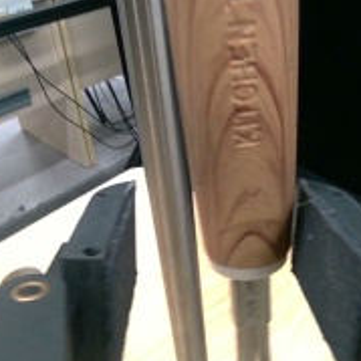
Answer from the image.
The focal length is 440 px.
which one is more distant the spot at 17,23 or the spot at 289,192 spot at 17,23
In this picture, how far from the camera is the wooden handle at pixel 232,101? Measure in millimetres. Roughly is fine. Leave out the unit. 86
is the camera less than 180 millimetres away from the spot at 221,0
Write 1 for yes and 0 for no. 1
Depth of the spot at 279,343 from the viewer? Measure in millimetres. Roughly is fine. Leave out the unit. 399
